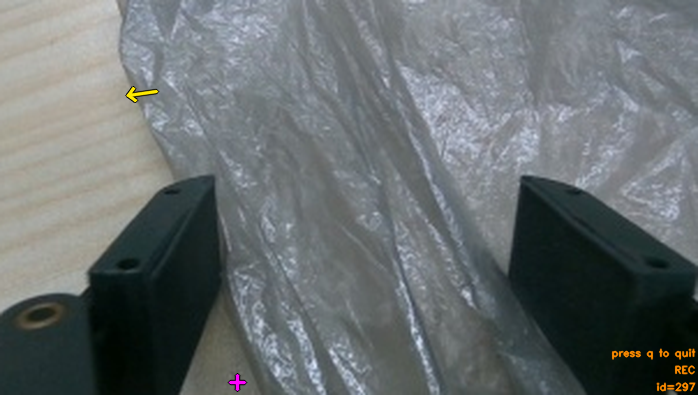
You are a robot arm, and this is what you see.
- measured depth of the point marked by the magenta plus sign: 10 cm
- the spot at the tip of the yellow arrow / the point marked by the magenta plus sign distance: 8 cm
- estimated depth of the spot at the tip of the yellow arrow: 13 cm
